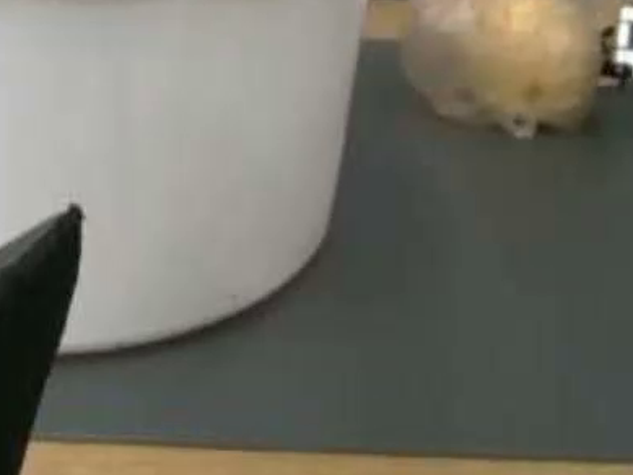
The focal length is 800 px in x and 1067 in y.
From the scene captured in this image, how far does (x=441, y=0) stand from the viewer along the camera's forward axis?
0.410 meters

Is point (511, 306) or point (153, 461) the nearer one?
point (153, 461)

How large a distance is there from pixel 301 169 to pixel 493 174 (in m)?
0.140

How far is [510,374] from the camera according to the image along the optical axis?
23.7 cm

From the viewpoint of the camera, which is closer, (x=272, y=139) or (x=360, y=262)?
(x=272, y=139)

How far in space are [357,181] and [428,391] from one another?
0.130 meters

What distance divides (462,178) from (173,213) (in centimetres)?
17.3

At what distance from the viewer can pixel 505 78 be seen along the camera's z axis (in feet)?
1.283

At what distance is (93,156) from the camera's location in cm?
20.4

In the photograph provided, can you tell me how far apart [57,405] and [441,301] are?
12.7 cm

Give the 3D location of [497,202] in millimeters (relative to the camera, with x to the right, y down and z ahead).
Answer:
(77, -11, 337)

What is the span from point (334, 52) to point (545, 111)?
7.55 inches

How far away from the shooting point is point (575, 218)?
0.326m

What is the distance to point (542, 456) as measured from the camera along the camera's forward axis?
0.687 feet

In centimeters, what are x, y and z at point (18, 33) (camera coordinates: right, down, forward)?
(-7.0, -3.6, 18.5)

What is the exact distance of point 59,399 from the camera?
220 millimetres

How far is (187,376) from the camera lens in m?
0.231

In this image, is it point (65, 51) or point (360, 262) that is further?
point (360, 262)

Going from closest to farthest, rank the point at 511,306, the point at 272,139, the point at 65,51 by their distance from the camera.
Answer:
the point at 65,51 → the point at 272,139 → the point at 511,306

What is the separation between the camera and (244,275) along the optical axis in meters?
0.247

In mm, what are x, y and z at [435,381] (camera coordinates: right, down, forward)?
(35, 32, 233)

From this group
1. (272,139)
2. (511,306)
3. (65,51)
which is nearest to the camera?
(65,51)

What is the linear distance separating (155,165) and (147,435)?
54mm
